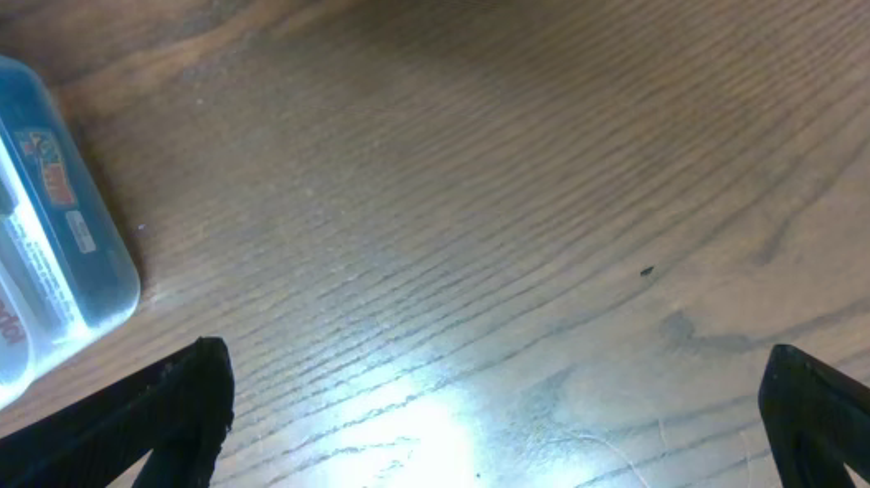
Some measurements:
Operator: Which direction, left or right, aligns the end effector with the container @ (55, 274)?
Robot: left
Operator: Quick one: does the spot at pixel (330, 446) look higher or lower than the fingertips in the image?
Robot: lower
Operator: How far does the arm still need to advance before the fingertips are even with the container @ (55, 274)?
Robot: approximately 81 mm
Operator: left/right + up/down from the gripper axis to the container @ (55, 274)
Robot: left 152 mm, down 32 mm
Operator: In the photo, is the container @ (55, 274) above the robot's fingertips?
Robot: yes
